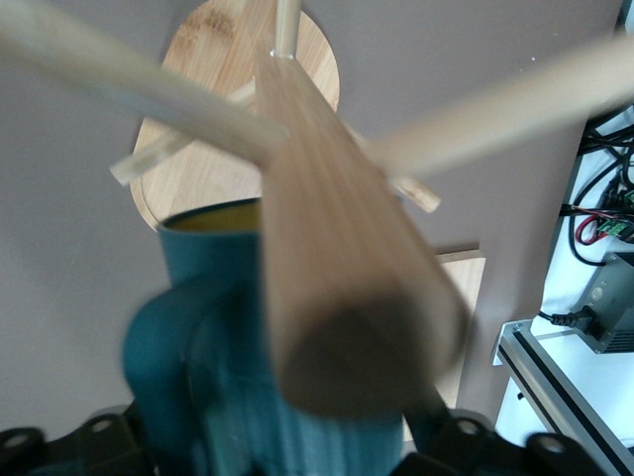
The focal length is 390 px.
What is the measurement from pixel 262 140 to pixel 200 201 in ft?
0.834

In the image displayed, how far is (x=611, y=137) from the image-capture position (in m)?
0.363

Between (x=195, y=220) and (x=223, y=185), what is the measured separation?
0.632 ft

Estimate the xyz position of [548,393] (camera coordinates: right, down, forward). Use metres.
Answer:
(0.248, 0.164, 0.413)

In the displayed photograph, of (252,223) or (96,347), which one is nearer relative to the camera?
(252,223)

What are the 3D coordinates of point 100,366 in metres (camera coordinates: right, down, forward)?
(-0.247, 0.140, 0.428)

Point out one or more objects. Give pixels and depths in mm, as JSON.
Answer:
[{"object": "cup", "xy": [249, 398], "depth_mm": 106}, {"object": "wooden post", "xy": [337, 279], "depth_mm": 60}]

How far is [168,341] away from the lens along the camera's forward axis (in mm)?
84

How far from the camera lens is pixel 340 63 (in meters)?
0.294

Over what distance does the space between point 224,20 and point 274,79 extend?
0.530ft

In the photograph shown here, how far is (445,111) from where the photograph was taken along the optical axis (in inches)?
12.88

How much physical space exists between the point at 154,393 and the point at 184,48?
0.253 metres

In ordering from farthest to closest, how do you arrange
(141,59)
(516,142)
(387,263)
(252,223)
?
(516,142), (141,59), (252,223), (387,263)

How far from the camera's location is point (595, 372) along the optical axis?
0.599 m

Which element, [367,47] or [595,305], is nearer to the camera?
[367,47]

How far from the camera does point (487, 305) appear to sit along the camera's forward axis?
460mm

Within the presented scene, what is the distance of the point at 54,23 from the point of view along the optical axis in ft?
0.855

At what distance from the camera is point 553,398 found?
1.335 feet
